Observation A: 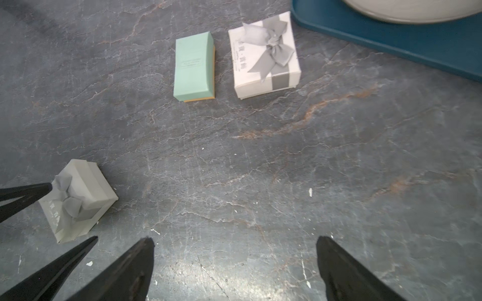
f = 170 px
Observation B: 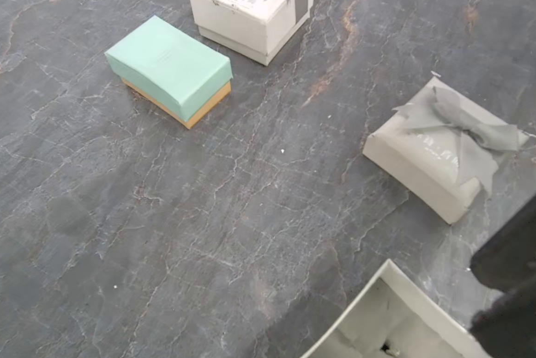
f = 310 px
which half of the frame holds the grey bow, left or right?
right
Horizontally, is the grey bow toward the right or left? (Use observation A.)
left
